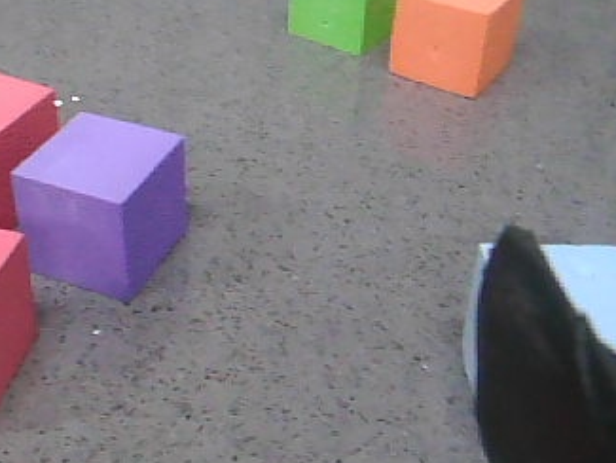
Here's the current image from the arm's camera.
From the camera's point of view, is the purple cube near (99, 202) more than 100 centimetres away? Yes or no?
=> no
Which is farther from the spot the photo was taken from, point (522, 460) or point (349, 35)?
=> point (349, 35)
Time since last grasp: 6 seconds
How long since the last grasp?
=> The last grasp was 6 seconds ago.
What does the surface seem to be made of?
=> Speckled stone or a similar material
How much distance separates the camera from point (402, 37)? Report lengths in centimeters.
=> ~60.4 centimetres
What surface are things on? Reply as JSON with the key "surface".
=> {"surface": "grey with dark speckles"}
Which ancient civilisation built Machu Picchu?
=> The Inca
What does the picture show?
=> Several brightly coloured blocks sit on a grey speckled surface, with a dark gripper finger in front of a pale blue object at the lower right.
